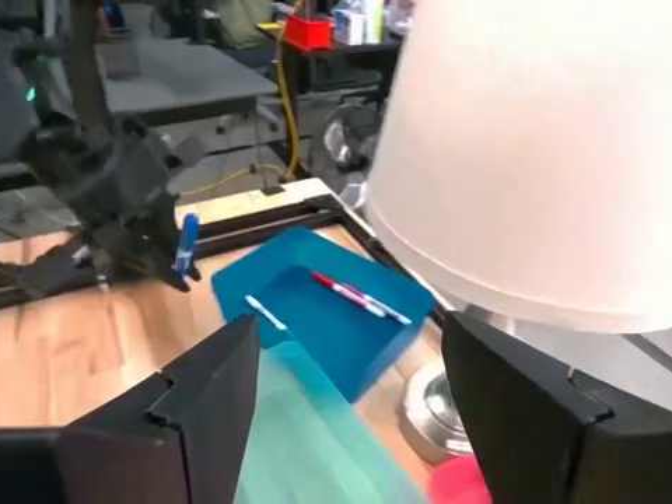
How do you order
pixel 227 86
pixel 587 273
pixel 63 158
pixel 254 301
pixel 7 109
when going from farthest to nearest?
pixel 227 86
pixel 254 301
pixel 63 158
pixel 7 109
pixel 587 273

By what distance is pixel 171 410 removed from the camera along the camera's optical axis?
61 millimetres

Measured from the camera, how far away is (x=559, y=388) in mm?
70

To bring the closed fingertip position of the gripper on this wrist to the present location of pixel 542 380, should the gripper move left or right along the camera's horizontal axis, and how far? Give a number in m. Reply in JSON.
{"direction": "right", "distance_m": 0.027}

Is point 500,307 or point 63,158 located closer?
point 500,307

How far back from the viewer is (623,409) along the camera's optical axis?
0.06m

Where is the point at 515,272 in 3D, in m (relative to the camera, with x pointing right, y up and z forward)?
(0.098, -0.011, 0.253)

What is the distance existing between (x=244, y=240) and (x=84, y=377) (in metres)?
0.33

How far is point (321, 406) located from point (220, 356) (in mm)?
472

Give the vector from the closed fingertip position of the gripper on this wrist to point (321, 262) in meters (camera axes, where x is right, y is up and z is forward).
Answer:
(-0.029, 0.002, 0.607)

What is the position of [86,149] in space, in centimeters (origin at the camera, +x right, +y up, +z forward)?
(-18.3, 7.5, 32.1)

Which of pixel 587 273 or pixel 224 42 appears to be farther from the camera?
pixel 224 42

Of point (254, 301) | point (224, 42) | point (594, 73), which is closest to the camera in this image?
point (594, 73)

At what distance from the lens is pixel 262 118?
3.26 meters

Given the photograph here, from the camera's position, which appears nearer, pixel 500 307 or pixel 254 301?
pixel 500 307

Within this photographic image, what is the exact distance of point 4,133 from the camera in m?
0.27

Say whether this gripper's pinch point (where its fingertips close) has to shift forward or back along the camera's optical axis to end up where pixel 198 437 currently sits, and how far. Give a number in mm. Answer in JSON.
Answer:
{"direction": "back", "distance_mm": 46}

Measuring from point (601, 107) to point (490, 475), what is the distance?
19.6cm

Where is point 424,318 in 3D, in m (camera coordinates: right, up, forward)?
(0.116, -0.088, 0.608)

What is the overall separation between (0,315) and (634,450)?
76.3 cm

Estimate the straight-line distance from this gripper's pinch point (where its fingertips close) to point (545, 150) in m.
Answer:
0.17

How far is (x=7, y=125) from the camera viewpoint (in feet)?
0.90

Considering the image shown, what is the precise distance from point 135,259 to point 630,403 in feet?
1.17

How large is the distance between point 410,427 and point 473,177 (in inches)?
13.03

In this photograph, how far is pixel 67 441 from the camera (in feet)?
0.12

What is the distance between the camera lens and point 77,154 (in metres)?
0.32

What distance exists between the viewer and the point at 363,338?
24.45 inches
